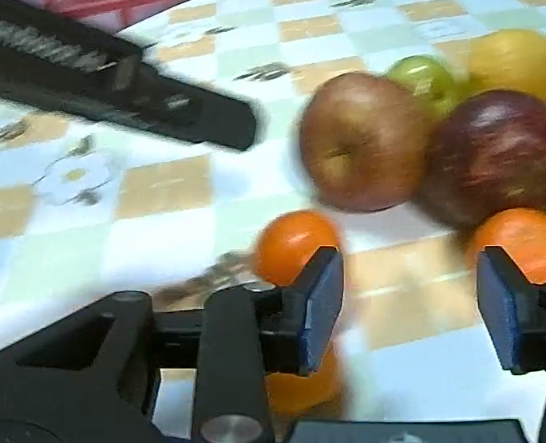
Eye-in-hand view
In camera coordinates, the spot at <214, 209> has a depth of 11.8 inches.
The picture puts the spot at <318, 402> at a depth of 7.4 inches.
Of the spot at <181, 50> and the spot at <411, 253>, the one sitting further away is the spot at <181, 50>.
The depth gap between the spot at <290, 363> and the farther spot at <369, 185> is 5.9 inches.
In camera coordinates, the spot at <438, 357> has a depth of 7.8 inches.
